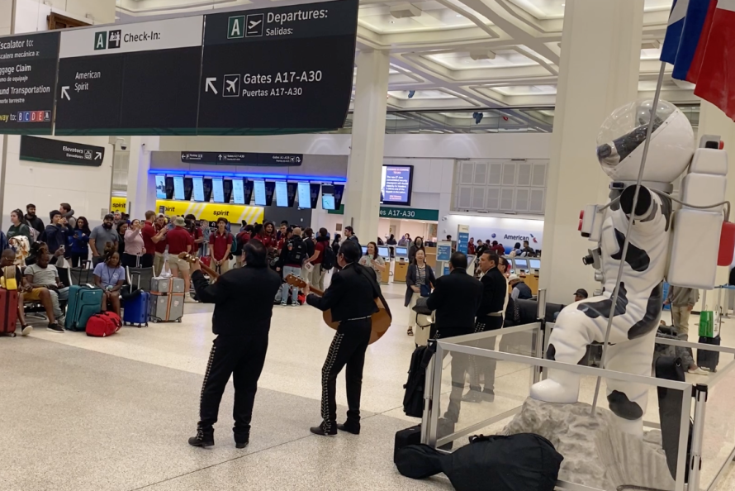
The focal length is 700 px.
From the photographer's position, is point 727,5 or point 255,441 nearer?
point 727,5

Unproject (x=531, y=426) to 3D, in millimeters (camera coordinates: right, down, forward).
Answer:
(1122, 1235, 4758)

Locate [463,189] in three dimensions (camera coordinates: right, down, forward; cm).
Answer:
(400, -232, 2892)

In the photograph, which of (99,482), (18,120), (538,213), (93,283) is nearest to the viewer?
(99,482)

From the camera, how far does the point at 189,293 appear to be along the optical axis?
48.9 ft

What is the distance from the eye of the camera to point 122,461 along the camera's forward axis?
15.3 feet

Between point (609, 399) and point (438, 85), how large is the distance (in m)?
21.0

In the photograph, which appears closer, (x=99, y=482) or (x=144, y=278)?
(x=99, y=482)

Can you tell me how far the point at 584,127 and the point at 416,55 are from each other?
12.6m

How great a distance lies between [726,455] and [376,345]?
6154 millimetres

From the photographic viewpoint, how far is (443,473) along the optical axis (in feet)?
15.9

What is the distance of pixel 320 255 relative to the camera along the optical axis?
15570 millimetres

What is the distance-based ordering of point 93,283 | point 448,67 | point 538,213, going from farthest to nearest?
point 538,213 > point 448,67 > point 93,283

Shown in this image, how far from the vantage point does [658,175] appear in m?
4.94

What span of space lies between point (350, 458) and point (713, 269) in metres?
2.90

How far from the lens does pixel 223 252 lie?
1546 centimetres

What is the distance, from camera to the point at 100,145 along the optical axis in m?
16.0

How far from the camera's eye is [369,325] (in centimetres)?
571

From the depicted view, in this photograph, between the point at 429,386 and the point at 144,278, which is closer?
the point at 429,386

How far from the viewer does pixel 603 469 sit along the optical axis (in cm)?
442

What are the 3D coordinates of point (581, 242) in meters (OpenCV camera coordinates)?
(2.96, -0.04, 9.61)

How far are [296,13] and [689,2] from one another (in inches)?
135

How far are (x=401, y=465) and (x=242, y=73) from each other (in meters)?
4.09
